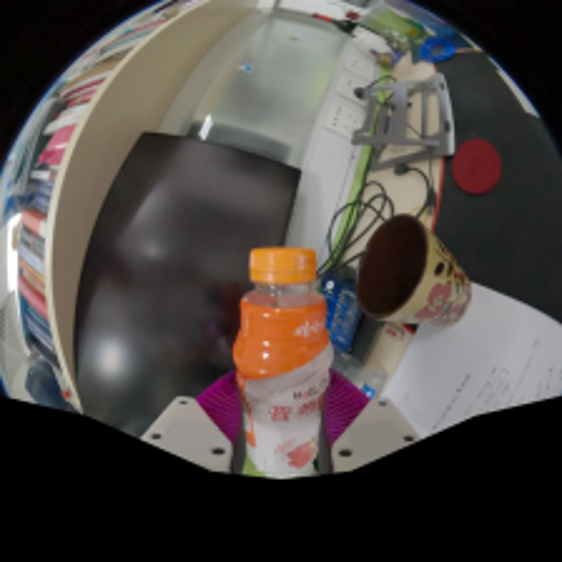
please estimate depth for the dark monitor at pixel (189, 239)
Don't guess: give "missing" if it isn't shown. It's roughly 29.7 centimeters from the lens.
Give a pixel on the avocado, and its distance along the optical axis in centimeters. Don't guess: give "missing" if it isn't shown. missing
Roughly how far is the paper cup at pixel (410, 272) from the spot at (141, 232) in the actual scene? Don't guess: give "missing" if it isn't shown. ~35.9 centimeters
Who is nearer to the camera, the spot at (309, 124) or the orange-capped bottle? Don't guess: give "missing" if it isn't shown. The orange-capped bottle is closer to the camera.
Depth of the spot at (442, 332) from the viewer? Close to 18.2 centimeters.
